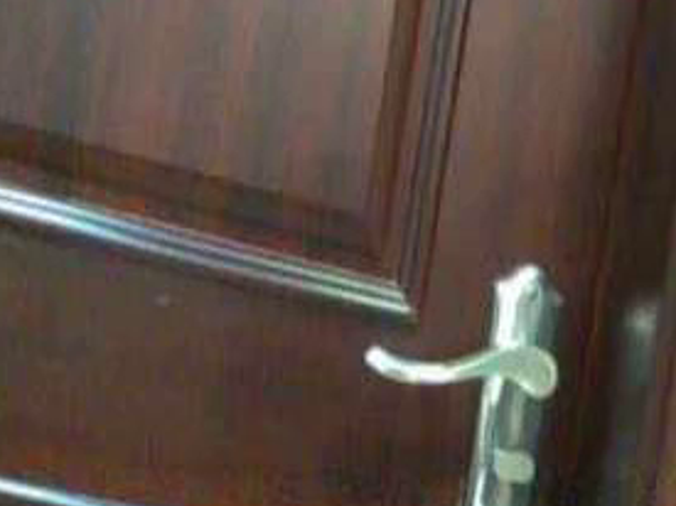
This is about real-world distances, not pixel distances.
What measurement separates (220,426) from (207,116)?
149 mm

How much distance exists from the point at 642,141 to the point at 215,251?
0.28m

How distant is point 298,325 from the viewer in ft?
1.73

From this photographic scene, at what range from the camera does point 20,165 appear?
0.52 metres

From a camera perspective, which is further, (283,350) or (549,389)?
(283,350)

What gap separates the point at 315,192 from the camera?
1.732 ft

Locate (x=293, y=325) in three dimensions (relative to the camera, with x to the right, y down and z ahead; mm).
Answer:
(-27, 36, 526)

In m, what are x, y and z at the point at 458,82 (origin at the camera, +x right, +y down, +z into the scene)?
(0.081, -0.082, 0.530)

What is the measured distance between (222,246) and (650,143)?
0.892 feet

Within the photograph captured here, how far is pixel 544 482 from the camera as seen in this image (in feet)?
1.73

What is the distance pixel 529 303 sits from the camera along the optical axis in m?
0.52

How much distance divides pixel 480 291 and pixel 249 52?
0.619 feet

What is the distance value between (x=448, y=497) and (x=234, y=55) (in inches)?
10.15

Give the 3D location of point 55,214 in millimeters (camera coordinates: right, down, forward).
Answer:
(-175, -16, 522)

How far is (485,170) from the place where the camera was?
0.53m

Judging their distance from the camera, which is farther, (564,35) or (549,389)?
(564,35)

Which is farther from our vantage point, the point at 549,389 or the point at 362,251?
the point at 362,251

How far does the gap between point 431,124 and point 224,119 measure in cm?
13.3

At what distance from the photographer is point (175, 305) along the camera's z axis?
20.63 inches

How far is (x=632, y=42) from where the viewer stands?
0.53m

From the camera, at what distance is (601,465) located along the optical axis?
0.48 m
